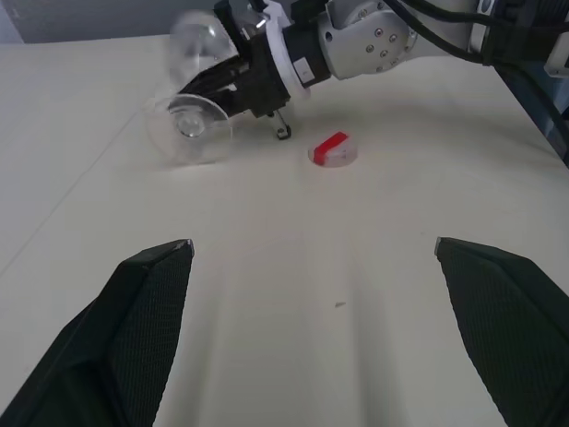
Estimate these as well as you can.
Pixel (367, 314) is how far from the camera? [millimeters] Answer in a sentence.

Pixel (367, 314) appears at a camera distance of 201 millimetres.

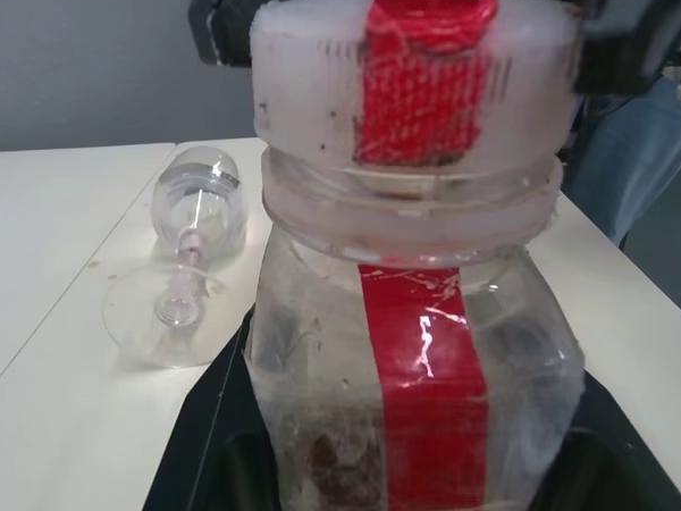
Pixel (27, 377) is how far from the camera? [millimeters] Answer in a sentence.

Pixel (27, 377) appears at a camera distance of 258 millimetres.

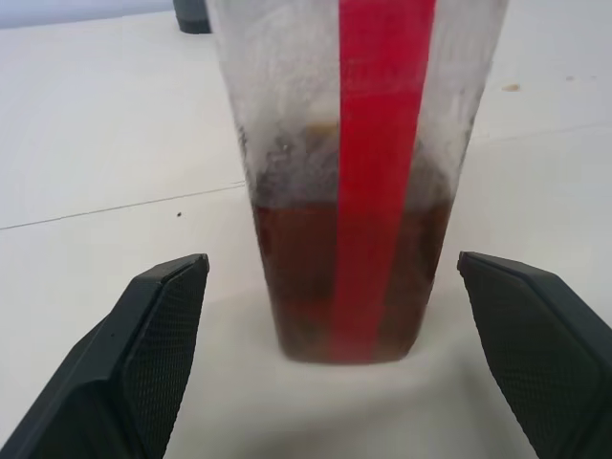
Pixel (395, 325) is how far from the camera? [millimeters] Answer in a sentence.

Pixel (395, 325) appears at a camera distance of 103 millimetres.

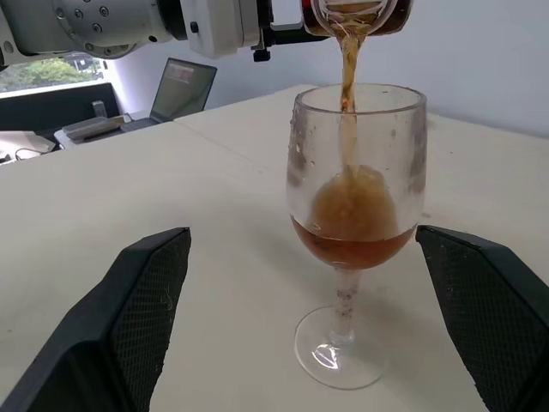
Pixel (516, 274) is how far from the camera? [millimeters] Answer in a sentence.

Pixel (516, 274) appears at a camera distance of 68 millimetres.

